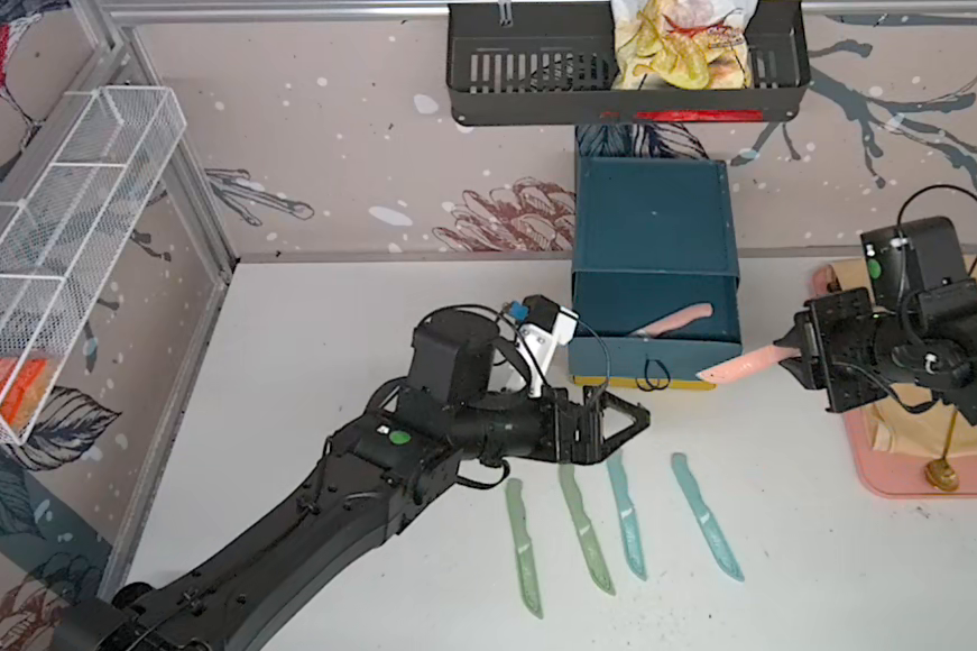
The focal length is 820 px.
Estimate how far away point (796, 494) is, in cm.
97.7
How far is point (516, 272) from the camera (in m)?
1.247
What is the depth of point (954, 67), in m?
1.073
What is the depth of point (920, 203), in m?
0.613
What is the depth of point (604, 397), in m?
0.701
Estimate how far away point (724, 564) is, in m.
0.917
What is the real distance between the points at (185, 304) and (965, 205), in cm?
116.6
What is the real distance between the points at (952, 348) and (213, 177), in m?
1.020
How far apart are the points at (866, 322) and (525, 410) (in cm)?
29.5
